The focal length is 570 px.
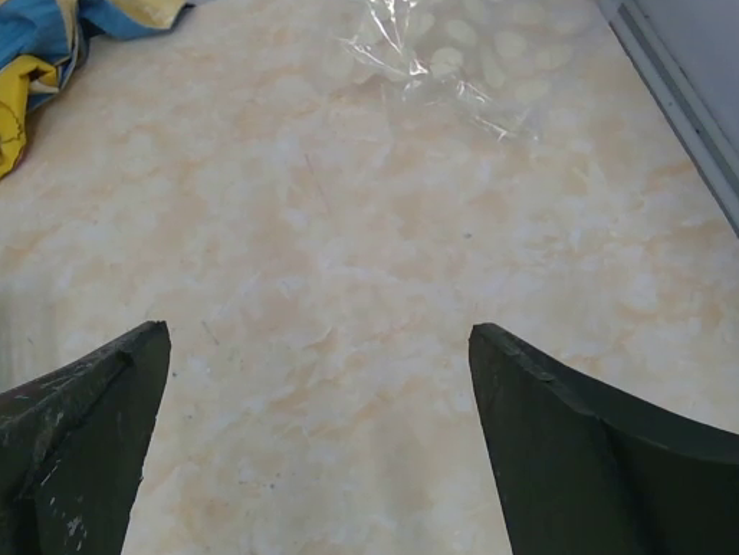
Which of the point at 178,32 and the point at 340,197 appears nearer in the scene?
the point at 340,197

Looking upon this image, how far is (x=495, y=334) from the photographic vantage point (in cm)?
13.5

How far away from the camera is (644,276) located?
385 millimetres

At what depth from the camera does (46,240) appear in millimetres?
468

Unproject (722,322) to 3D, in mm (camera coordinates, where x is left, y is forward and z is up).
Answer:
(-221, 366, -28)

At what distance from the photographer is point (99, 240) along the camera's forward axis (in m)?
0.46

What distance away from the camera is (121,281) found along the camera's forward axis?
1.443 ft

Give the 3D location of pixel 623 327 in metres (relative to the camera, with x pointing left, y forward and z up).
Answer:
(-0.163, 0.373, -0.032)

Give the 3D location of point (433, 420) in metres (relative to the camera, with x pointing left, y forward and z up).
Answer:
(-0.040, 0.364, -0.090)

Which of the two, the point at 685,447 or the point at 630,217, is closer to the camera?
the point at 685,447

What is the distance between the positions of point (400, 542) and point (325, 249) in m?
0.20

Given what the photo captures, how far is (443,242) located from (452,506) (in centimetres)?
17.8

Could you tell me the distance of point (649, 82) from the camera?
452 mm

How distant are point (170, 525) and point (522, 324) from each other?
26.4 centimetres

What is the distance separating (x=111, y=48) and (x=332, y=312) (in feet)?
1.29

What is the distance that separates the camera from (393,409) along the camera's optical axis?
37.1cm

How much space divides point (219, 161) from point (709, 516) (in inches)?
18.25

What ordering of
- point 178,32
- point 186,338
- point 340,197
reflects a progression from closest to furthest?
point 186,338, point 340,197, point 178,32

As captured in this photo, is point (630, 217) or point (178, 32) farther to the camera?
point (178, 32)

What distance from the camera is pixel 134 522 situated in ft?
1.19

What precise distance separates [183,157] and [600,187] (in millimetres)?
341

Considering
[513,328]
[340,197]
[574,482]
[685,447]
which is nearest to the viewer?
[685,447]

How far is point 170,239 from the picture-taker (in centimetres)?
45.0
